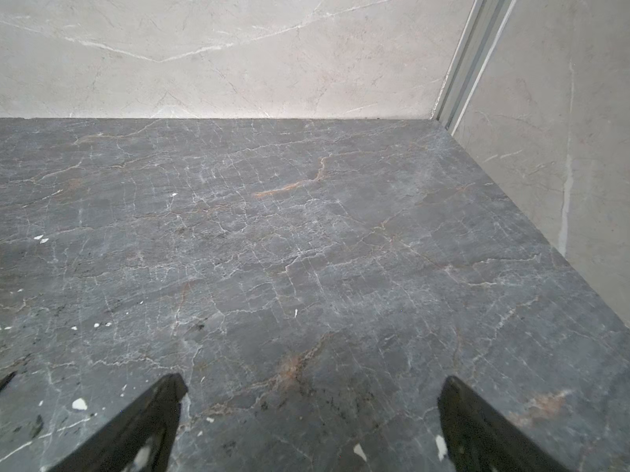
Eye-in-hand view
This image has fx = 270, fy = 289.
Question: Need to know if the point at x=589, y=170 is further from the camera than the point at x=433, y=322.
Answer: yes

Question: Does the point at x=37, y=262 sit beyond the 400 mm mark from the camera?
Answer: no

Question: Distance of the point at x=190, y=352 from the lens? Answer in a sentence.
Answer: The camera is separated from the point at x=190, y=352 by 173 mm.

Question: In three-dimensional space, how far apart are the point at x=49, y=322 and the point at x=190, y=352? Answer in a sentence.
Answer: Measured point to point, the point at x=49, y=322 and the point at x=190, y=352 are 99 mm apart.

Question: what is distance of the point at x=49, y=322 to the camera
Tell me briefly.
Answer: The depth of the point at x=49, y=322 is 179 mm.

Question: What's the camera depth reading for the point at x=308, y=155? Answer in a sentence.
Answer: The camera sees the point at x=308, y=155 at a depth of 328 mm.

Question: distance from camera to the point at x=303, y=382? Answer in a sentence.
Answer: The estimated depth of the point at x=303, y=382 from the camera is 167 mm.

